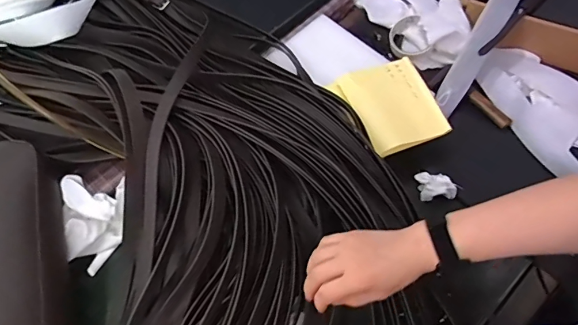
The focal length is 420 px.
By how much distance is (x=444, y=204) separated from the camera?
651 millimetres

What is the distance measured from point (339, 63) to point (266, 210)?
31.1cm

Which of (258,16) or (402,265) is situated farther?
(258,16)

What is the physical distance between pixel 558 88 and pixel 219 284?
0.613 meters

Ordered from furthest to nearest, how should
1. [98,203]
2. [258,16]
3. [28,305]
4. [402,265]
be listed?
[258,16]
[98,203]
[28,305]
[402,265]

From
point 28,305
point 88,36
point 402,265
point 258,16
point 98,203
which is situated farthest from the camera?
point 258,16

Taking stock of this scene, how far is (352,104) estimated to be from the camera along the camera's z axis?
65.8 cm

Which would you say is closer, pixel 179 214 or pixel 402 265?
pixel 402 265

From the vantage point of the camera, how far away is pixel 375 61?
710 mm

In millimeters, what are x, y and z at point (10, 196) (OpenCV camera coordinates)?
(-379, 47, 572)

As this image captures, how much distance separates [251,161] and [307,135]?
89mm

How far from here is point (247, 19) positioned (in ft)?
3.331

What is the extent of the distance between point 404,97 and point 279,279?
1.117 ft

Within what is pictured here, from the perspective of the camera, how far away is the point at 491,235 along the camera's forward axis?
0.419 metres

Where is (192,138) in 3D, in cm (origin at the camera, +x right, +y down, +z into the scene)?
(-13.3, -3.3, 58.0)

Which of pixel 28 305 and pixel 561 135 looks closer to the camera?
pixel 28 305

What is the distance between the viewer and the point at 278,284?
1.851 feet

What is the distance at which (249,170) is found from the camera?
58.0 centimetres

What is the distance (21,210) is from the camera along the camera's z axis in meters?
0.566

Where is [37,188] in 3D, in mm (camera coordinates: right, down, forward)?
(-344, 35, 576)

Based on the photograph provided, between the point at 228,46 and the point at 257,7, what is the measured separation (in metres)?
0.320

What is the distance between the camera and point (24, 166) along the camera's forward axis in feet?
1.924

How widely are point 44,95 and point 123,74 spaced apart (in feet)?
0.470
